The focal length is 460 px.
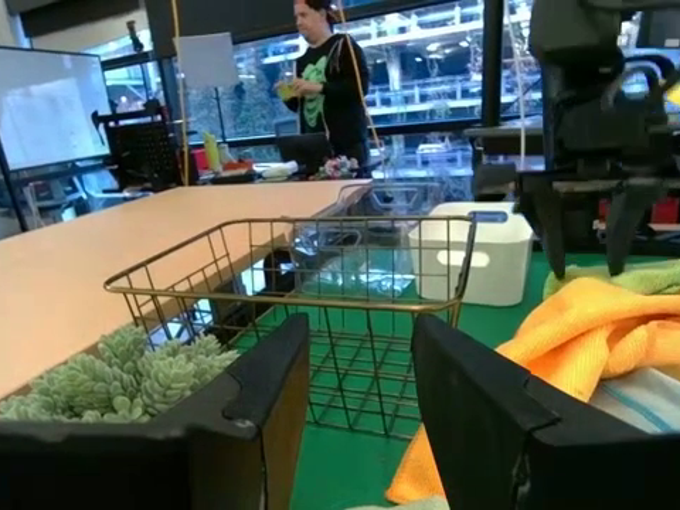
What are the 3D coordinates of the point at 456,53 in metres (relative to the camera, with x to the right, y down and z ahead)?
(0.823, -1.434, 3.318)

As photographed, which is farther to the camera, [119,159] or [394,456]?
[119,159]

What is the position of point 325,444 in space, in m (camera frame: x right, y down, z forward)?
(-0.012, 0.146, 0.351)

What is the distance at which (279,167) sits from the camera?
7.833 ft

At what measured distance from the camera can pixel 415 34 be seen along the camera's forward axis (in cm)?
333.4

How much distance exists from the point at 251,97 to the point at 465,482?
3812 mm

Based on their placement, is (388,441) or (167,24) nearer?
(388,441)

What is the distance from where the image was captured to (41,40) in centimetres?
385.4

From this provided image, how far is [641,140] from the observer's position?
348 mm

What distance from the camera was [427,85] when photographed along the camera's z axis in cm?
341.3

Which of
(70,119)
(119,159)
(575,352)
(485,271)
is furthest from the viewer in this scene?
(70,119)

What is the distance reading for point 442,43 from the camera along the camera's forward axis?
10.885 feet

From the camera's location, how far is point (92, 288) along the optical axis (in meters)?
0.65

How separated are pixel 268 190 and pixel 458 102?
2.46m

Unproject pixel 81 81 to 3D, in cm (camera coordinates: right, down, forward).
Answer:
(-189.3, -127.1, 321.8)

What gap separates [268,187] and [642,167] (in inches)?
46.52

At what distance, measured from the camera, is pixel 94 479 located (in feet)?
0.12

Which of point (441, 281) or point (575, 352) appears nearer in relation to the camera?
point (575, 352)

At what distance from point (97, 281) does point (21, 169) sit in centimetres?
280.4

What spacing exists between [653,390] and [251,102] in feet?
12.04

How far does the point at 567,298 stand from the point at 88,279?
655 millimetres

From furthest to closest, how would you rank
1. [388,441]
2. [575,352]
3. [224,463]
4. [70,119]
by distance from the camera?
[70,119] > [388,441] > [575,352] > [224,463]

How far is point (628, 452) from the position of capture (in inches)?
1.72
